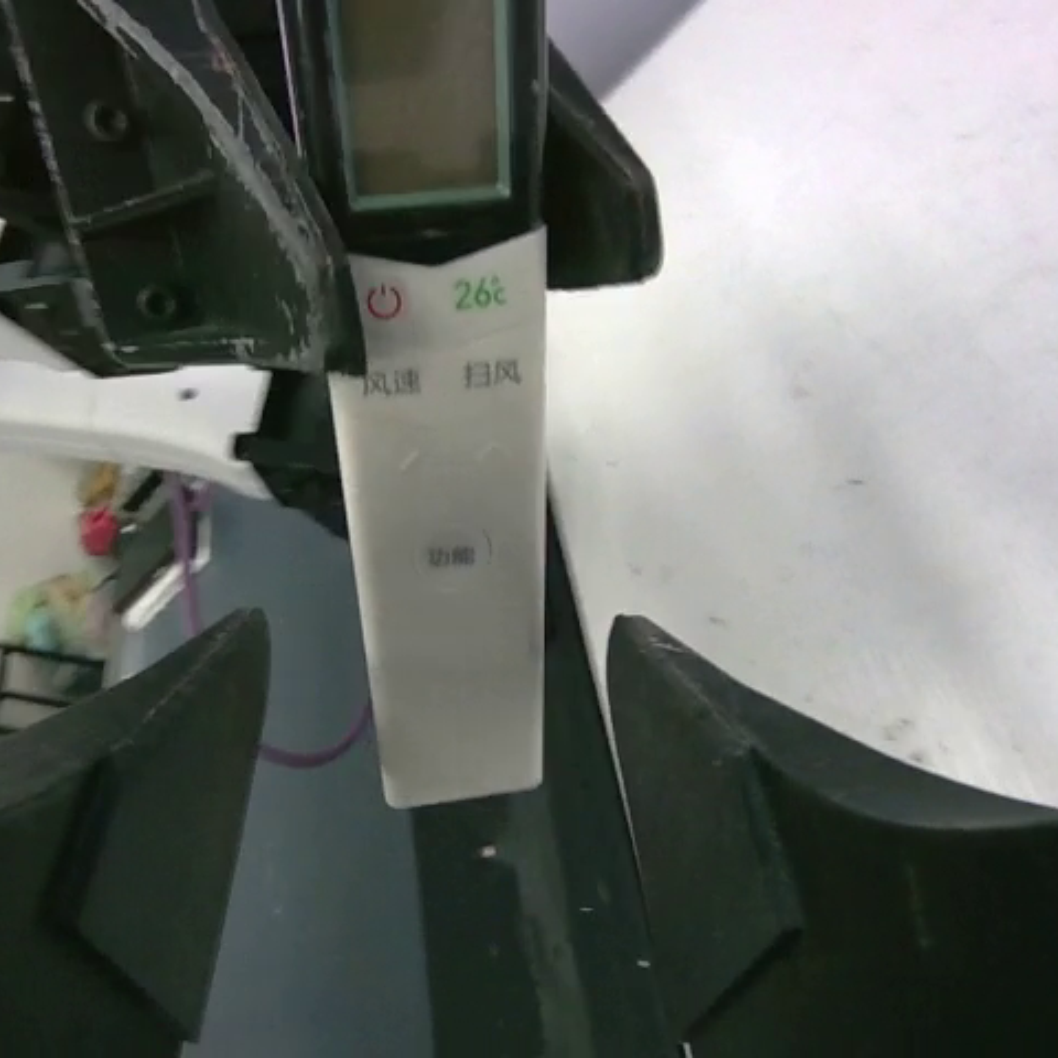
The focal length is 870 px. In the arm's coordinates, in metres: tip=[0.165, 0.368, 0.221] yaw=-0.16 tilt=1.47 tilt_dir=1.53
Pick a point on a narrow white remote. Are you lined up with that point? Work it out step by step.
Narrow white remote: pixel (439, 430)
Spot straight below the gripper: (944, 825)
Gap right in the picture: about 0.031 m, ignoring height (the point only appears left of the landing spot because of the viewpoint)
Gap up in the picture: about 0.012 m
Picture right, in the arm's axes = (cos(yaw), sin(yaw)) = (cos(-0.16), sin(-0.16)) = (0.987, -0.159)
Picture up, in the arm's axes = (-sin(yaw), cos(yaw)) = (0.159, 0.987)
Move = gap right * picture right + gap up * picture up = 0.031 * (0.987, -0.159) + 0.012 * (0.159, 0.987) = (0.033, 0.007) m
Goal = tip + move = (0.165, 0.368) + (0.033, 0.007) = (0.198, 0.375) m
Distance to move = sqrt(0.033^2 + 0.007^2) = 0.034 m
Lined up (within 0.02 m)? 0.034 >= 0.02, so no
